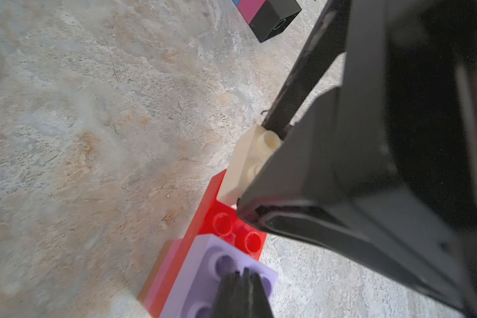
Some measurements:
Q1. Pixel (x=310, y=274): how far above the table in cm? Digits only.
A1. 0.0

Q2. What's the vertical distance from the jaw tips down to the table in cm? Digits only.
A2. 7.2

